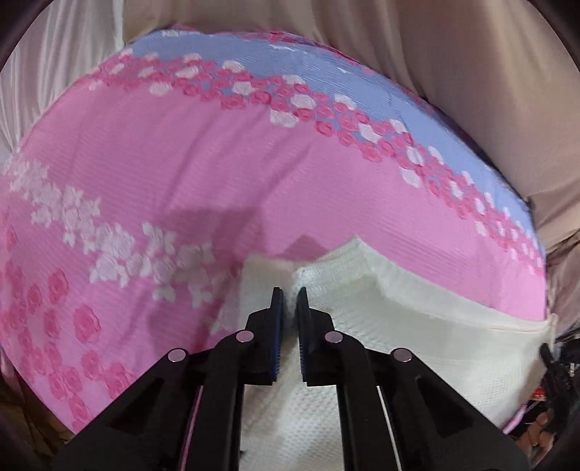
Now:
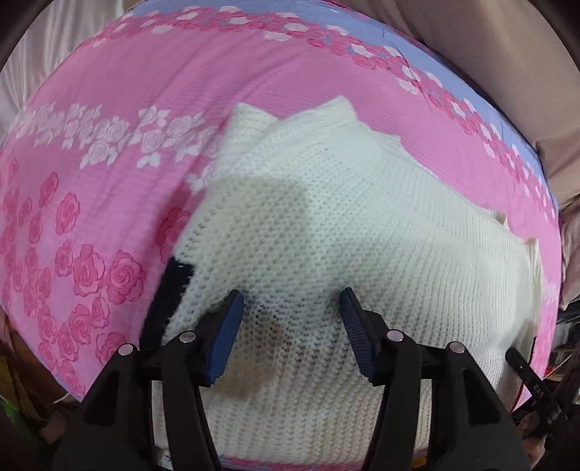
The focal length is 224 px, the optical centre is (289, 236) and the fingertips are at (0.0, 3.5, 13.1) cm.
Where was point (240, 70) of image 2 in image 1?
[246, 178]
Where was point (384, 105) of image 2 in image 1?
[387, 213]
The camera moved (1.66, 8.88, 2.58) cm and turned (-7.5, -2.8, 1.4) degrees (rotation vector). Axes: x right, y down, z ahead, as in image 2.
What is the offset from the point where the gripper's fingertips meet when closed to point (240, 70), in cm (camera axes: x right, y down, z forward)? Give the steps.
Same point in image 1: (246, 178)
Lens distortion: too large to triangulate
Estimated depth ≈ 18.1 cm
Right of the camera ≈ -5.1 cm
Down from the camera ≈ -17.3 cm
Offset = (right, down, depth) - fingertips = (-5.1, -17.3, 18.1) - (0.0, 3.5, 13.1) = (-5.1, -20.8, 5.0) cm
Between the fingers? no
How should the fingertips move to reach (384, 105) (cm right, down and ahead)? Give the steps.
Same point in image 1: (387, 213)
Lens distortion: too large to triangulate
Estimated depth ≈ 20.5 cm
Right of the camera ≈ 10.8 cm
Down from the camera ≈ -14.8 cm
Offset = (right, down, depth) - fingertips = (10.8, -14.8, 20.5) - (0.0, 3.5, 13.1) = (10.8, -18.3, 7.4) cm
Between the fingers? no
